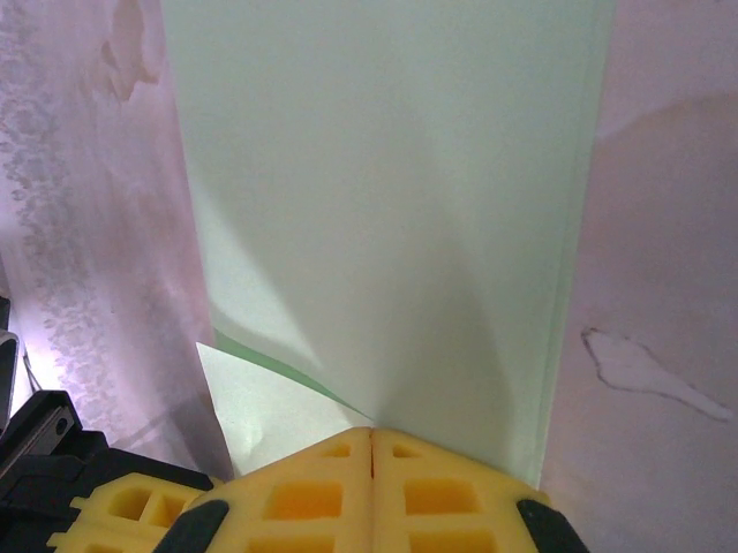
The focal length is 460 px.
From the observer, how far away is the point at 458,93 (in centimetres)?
6.3

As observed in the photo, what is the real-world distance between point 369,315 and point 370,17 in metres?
0.050

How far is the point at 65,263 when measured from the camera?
0.280m

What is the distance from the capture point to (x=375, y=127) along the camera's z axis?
7.5 cm

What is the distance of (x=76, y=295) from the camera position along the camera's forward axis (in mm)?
276

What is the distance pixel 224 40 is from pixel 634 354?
0.101 meters

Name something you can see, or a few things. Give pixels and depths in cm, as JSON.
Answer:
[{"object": "paper", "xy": [392, 207], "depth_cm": 7.6}]

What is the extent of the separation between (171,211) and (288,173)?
0.068 m

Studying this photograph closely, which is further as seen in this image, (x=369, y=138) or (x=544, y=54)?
(x=369, y=138)

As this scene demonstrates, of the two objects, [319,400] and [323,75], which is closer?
[323,75]

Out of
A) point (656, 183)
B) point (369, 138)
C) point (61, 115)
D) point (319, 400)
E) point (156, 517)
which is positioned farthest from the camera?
point (61, 115)

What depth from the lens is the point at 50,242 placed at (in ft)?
0.987

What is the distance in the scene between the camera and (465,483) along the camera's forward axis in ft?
0.227

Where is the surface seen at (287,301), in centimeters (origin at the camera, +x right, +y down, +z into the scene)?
(-1.9, 0.5, 10.6)

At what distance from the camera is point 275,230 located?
0.337ft

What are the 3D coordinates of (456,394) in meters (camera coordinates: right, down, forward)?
(0.014, 0.019, 0.076)

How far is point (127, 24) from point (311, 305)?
0.109 meters

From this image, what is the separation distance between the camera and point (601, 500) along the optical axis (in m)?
0.062
